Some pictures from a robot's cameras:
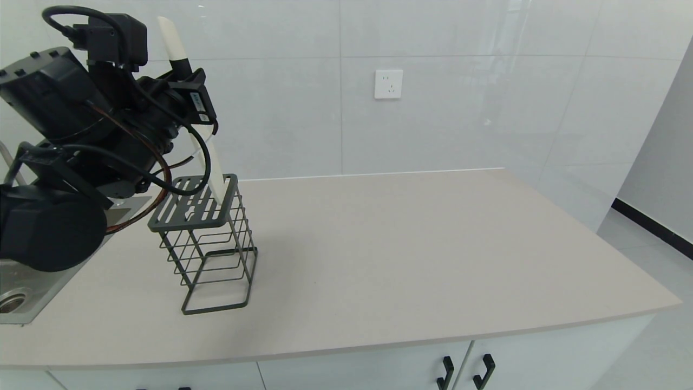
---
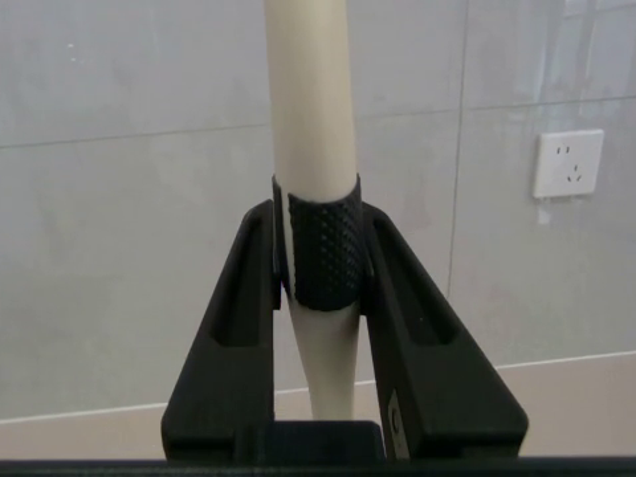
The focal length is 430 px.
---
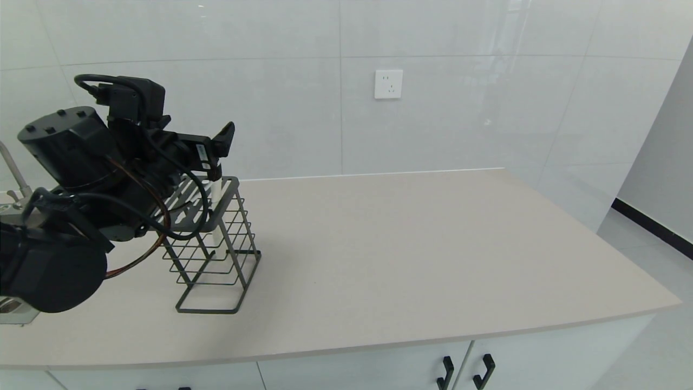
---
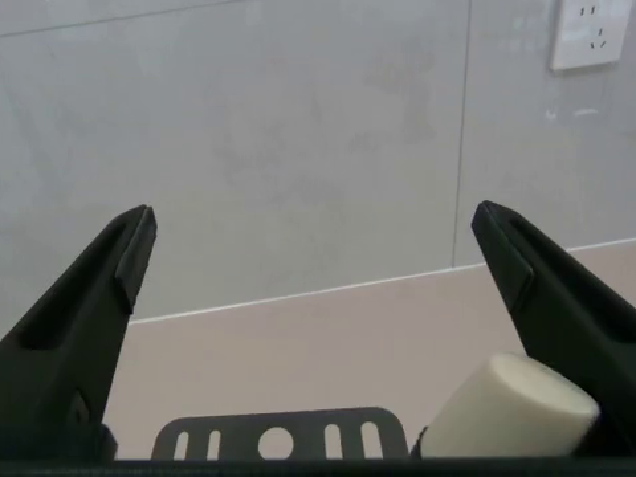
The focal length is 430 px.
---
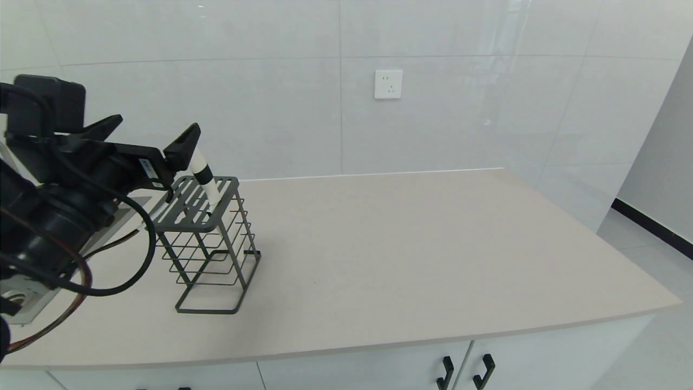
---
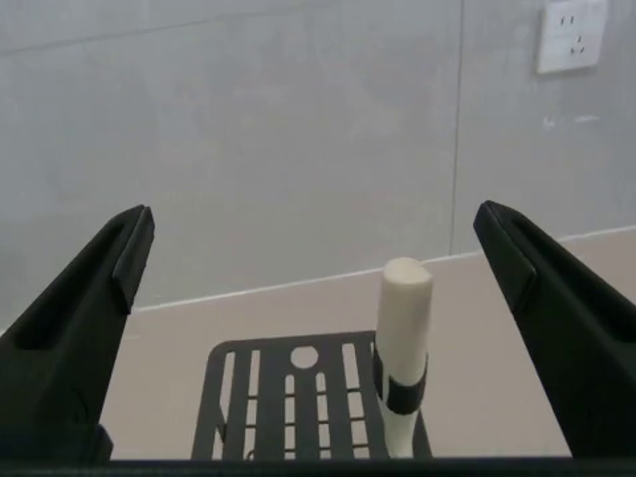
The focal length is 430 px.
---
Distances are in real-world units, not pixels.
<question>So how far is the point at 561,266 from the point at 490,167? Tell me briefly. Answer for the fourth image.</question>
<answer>About 0.573 m, straight-line.</answer>
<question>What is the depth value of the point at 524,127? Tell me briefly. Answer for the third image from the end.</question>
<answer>Around 0.616 m.</answer>
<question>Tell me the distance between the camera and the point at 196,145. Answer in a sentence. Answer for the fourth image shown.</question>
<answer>It's roughly 0.544 m from the lens.</answer>
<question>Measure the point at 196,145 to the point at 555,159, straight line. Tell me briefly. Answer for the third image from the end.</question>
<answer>0.498 m or so.</answer>
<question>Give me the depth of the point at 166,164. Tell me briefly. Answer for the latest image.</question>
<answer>Roughly 0.598 m.</answer>
